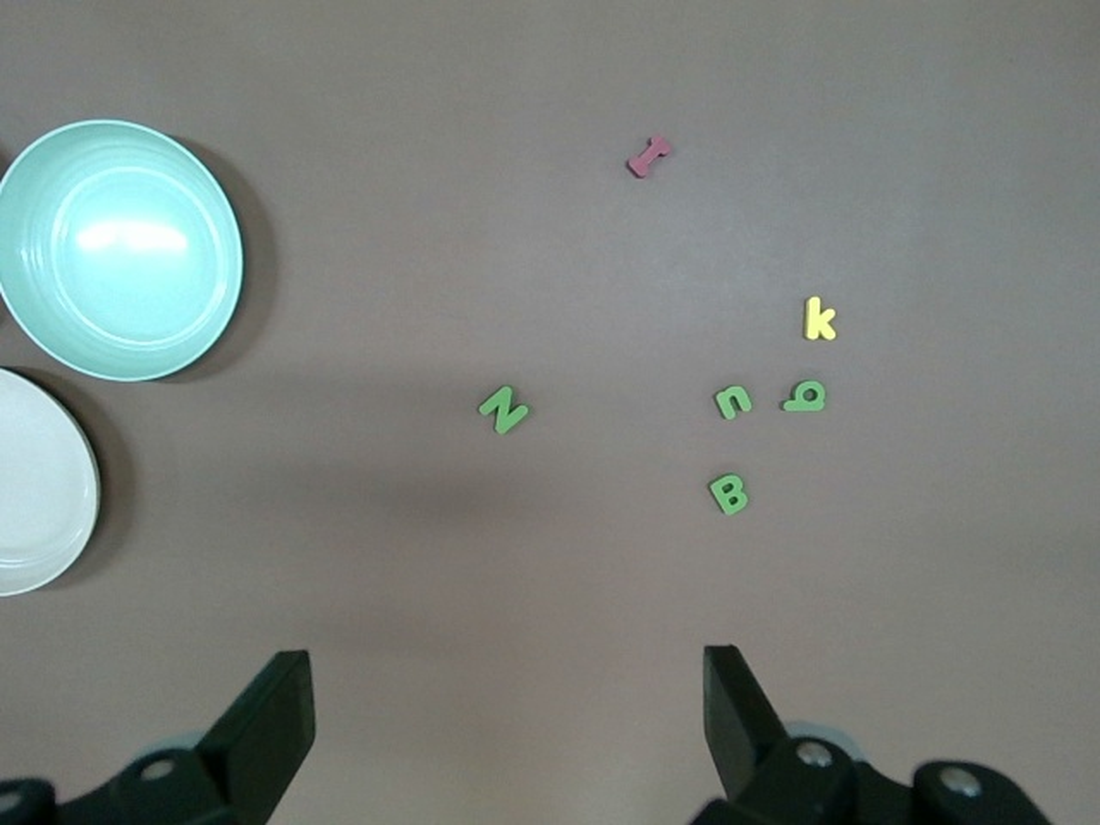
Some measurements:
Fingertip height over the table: 39.0 centimeters
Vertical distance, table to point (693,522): 0.0 centimeters
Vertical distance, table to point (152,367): 2.1 centimeters
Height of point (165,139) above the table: 3.0 centimeters
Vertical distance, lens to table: 54.2 centimeters
